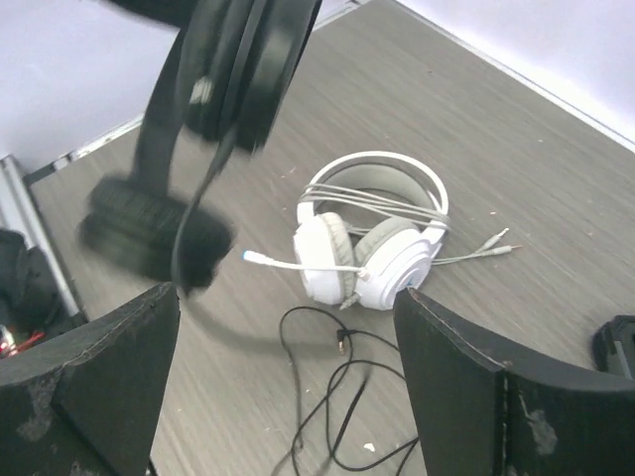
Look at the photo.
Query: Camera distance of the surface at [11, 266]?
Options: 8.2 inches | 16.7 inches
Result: 16.7 inches
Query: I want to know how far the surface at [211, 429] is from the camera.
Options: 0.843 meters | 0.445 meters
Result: 0.445 meters
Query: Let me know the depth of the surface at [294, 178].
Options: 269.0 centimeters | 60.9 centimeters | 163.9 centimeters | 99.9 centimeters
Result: 60.9 centimeters
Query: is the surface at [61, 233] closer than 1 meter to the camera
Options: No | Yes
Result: Yes
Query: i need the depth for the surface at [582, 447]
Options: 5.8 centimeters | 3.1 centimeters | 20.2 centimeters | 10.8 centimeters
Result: 5.8 centimeters
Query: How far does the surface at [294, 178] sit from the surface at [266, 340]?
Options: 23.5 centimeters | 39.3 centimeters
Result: 23.5 centimeters
